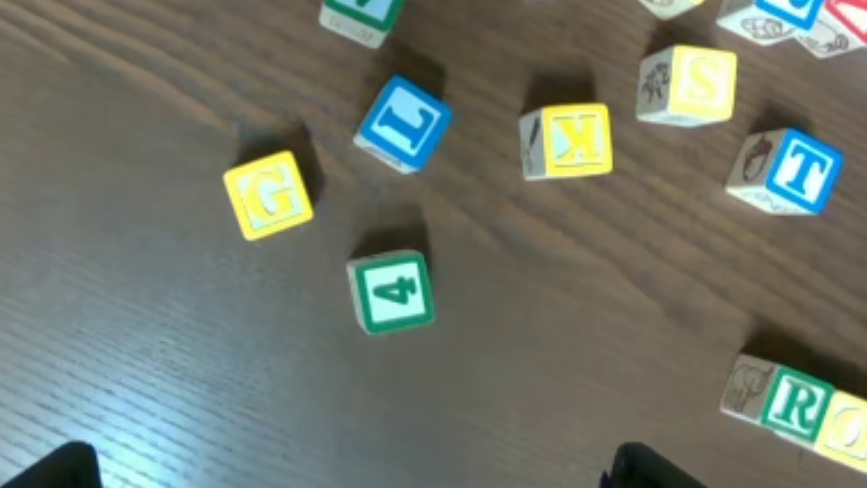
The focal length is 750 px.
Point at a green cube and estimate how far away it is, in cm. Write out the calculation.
Pixel: (391, 287)
Opposite edges: (355, 299), (429, 284)
Size in the image = sqrt((429 - 355)**2 + (299 - 284)**2) = 76 px
Actual size ~ 3.2 cm
Depth = focal length * actual size / size in the image = 750 * 3.2 / 76 = 31.6 cm
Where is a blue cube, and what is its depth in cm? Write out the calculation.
Pixel: (404, 122)
Opposite edges: (383, 161), (424, 93)
Size in the image = sqrt((424 - 383)**2 + (161 - 93)**2) = 79 px
Actual size ~ 3.4 cm
Depth = focal length * actual size / size in the image = 750 * 3.4 / 79 = 32.3 cm
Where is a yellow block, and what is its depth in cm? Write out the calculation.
Pixel: (267, 198)
Opposite edges: (256, 160), (279, 230)
Size in the image = sqrt((279 - 256)**2 + (230 - 160)**2) = 74 px
Actual size ~ 3.0 cm
Depth = focal length * actual size / size in the image = 750 * 3.0 / 74 = 30.4 cm
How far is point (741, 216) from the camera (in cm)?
36.2
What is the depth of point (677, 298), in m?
0.359
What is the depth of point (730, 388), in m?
0.359
